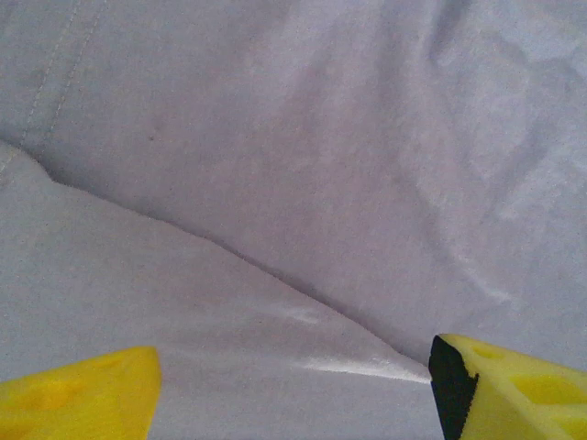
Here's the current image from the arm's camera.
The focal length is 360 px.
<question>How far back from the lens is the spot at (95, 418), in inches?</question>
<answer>2.6 in</answer>
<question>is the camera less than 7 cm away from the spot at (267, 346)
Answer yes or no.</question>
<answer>no</answer>
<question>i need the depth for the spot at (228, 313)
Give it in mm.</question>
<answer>145 mm</answer>
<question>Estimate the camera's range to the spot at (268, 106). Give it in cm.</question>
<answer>13.5 cm</answer>
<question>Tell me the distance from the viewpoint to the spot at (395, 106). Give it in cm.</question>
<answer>14.2 cm</answer>
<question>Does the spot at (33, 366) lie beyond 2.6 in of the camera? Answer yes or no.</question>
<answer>yes</answer>
